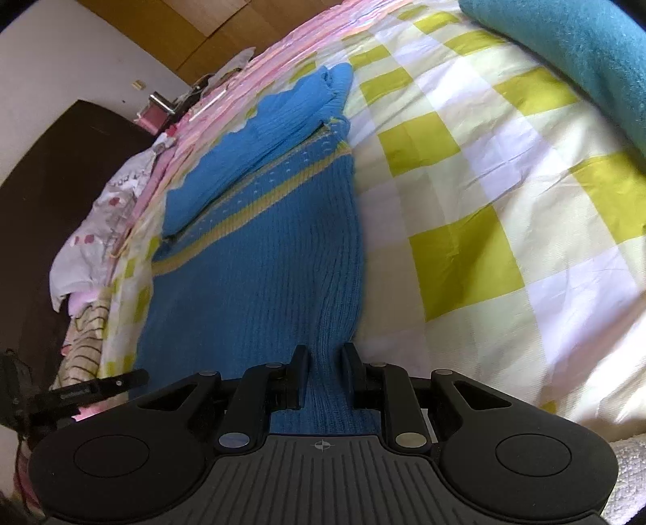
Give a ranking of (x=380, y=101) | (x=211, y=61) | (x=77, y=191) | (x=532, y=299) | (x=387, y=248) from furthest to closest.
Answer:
1. (x=211, y=61)
2. (x=77, y=191)
3. (x=380, y=101)
4. (x=387, y=248)
5. (x=532, y=299)

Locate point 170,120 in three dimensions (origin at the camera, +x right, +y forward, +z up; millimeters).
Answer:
(-853, 1352, 881)

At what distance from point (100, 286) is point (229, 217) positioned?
0.570 metres

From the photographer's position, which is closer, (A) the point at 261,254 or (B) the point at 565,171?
(B) the point at 565,171

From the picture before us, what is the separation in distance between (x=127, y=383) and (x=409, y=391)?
308 mm

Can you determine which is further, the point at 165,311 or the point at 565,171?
the point at 165,311

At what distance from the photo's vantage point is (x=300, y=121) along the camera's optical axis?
0.295 meters

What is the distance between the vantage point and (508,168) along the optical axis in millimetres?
147

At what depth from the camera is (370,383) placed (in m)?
0.092

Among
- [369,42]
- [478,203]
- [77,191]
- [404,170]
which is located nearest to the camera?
[478,203]

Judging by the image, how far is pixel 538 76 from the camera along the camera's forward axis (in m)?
0.151

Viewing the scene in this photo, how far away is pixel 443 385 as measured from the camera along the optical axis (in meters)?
0.077

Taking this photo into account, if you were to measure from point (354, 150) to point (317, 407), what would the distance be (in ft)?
0.670

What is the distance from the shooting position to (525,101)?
0.154 meters

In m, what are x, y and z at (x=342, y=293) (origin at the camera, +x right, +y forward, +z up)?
(0.010, 0.172, -0.009)

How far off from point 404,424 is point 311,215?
18.8cm

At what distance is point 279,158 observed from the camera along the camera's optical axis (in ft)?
0.993

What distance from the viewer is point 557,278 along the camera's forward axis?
0.358ft

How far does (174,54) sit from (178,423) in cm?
270.0

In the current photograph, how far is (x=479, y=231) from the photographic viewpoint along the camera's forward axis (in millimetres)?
146

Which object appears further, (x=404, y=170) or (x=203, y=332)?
(x=203, y=332)

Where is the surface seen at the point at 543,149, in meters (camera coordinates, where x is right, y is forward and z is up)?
(0.133, 0.134, 0.078)

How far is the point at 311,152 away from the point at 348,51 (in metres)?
0.263
